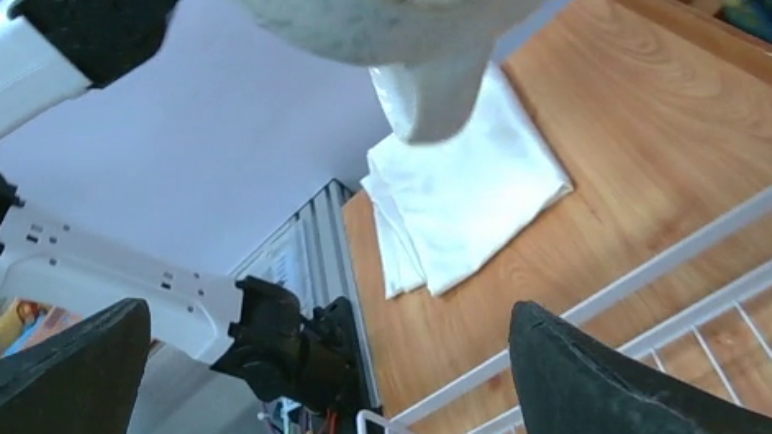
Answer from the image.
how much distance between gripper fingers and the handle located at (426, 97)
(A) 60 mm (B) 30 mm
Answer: (A) 60 mm
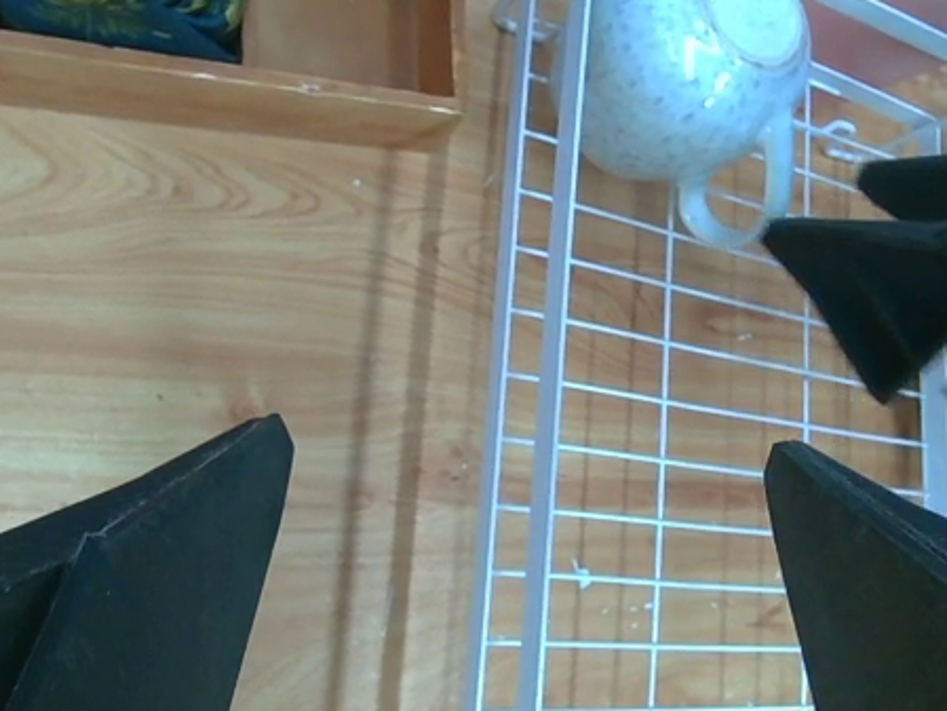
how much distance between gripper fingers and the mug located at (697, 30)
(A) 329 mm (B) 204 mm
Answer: (B) 204 mm
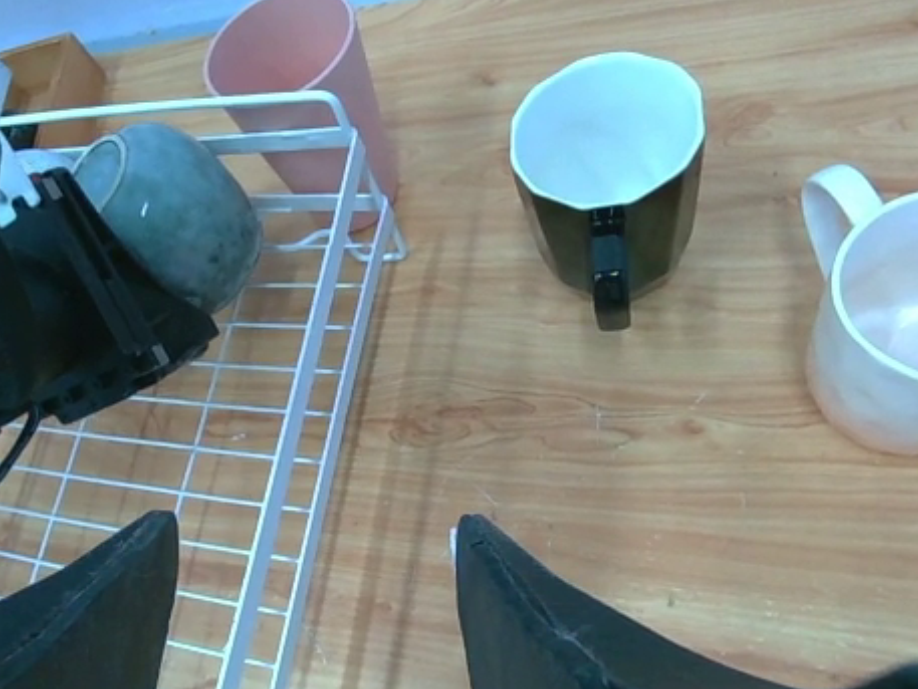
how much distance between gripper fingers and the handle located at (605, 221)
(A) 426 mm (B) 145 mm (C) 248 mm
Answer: (C) 248 mm
